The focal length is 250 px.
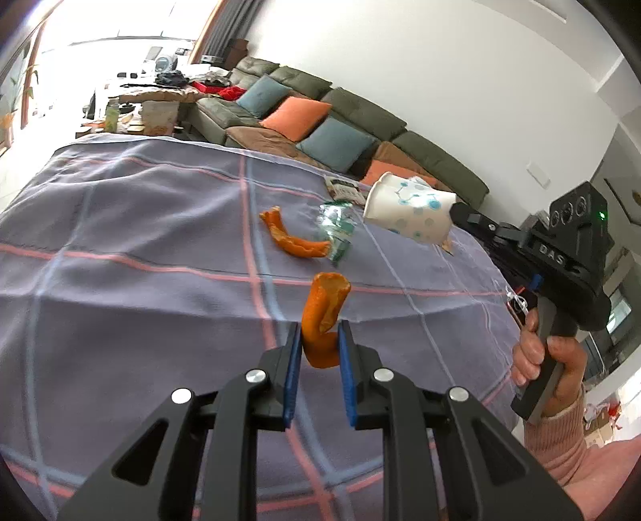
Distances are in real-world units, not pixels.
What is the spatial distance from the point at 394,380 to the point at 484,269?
0.526m

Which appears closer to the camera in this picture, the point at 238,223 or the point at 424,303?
the point at 238,223

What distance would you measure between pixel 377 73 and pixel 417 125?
555 millimetres

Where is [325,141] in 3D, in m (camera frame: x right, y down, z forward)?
(0.021, -0.757, 1.365)

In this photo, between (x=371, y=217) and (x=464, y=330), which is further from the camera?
(x=464, y=330)

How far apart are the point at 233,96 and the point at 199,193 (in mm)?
2168

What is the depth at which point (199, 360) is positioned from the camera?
111mm

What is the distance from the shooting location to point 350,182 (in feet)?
1.209

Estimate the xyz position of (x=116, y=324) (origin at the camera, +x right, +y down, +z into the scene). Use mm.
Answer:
(-106, 30, 91)

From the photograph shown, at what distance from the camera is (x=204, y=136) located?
4.951ft

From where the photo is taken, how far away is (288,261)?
0.201m

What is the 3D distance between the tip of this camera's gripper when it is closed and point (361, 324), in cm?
6.9

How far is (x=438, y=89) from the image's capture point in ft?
3.971

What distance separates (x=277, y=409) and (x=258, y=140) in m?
1.437

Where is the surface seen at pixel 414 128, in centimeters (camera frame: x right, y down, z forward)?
(62.5, -94.1, 140.5)

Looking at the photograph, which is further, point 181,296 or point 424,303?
point 424,303

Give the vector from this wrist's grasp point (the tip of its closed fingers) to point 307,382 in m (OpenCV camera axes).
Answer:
(-0.009, 0.034, 0.004)

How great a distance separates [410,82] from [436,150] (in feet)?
1.977

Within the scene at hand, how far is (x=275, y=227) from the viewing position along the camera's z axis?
0.706ft

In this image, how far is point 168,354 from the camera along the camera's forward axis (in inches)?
4.03

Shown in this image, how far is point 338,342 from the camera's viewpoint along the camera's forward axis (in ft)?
0.353

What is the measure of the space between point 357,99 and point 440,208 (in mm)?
1700

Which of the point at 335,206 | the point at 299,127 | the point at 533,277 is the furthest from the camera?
the point at 299,127

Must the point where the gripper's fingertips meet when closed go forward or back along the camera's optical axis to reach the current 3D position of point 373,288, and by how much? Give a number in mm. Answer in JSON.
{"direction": "forward", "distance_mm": 101}

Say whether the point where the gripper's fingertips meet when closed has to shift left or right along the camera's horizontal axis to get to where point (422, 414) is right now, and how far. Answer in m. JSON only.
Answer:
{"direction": "right", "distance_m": 0.029}

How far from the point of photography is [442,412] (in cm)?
6.1

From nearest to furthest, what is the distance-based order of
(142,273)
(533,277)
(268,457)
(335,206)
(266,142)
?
1. (268,457)
2. (142,273)
3. (533,277)
4. (335,206)
5. (266,142)
